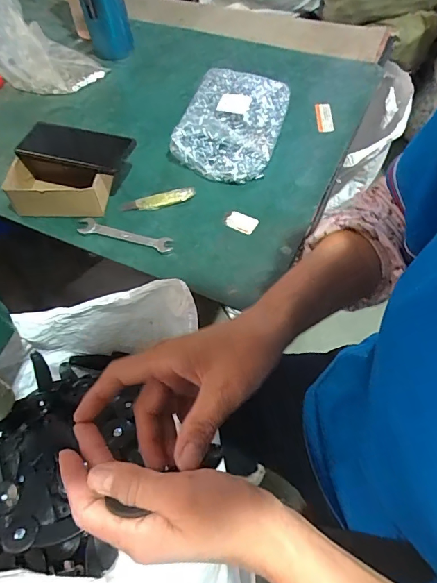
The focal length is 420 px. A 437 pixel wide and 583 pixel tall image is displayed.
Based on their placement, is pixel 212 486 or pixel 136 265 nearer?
pixel 212 486

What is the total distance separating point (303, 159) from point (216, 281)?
0.875ft

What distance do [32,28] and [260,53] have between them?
0.441 metres

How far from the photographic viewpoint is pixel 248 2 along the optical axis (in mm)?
1635

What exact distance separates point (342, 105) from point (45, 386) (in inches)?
26.28

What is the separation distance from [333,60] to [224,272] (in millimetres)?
568

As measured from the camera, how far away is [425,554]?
1.022 ft

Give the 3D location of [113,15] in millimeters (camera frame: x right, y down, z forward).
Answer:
(-206, -541, 820)

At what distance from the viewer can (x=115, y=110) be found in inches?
29.46

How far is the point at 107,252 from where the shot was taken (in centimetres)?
55.1

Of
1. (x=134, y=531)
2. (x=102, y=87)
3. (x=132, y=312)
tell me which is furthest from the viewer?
(x=102, y=87)

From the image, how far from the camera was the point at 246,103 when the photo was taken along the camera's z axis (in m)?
0.672

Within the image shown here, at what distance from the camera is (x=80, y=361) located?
61.6 centimetres

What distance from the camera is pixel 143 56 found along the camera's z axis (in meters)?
0.852

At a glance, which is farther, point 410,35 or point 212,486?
point 410,35

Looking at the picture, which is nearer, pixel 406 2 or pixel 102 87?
pixel 102 87

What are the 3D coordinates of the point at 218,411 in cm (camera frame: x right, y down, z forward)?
(0.0, 7.6, 26.4)

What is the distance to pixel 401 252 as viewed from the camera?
13.96 inches

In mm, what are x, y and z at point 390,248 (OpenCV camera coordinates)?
(144, -36, 350)

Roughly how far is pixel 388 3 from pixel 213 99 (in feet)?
3.368

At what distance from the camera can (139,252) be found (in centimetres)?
55.2

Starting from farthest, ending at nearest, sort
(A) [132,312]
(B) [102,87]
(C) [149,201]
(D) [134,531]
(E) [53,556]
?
(B) [102,87], (C) [149,201], (A) [132,312], (E) [53,556], (D) [134,531]

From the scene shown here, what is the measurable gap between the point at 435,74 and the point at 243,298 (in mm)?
1382
